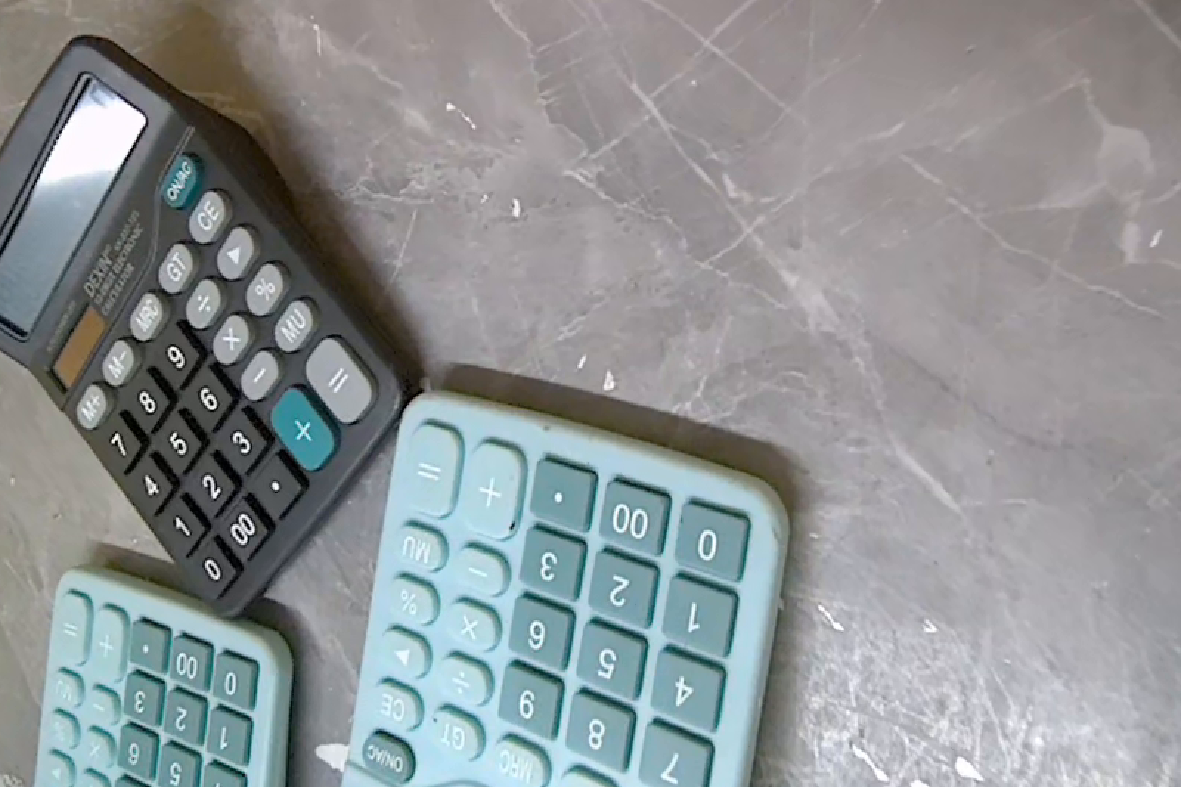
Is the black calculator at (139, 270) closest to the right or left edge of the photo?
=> Left.
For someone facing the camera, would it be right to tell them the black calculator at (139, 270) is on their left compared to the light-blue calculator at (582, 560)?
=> No.
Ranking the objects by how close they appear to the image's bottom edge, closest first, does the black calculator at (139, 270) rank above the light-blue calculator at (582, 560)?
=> No.
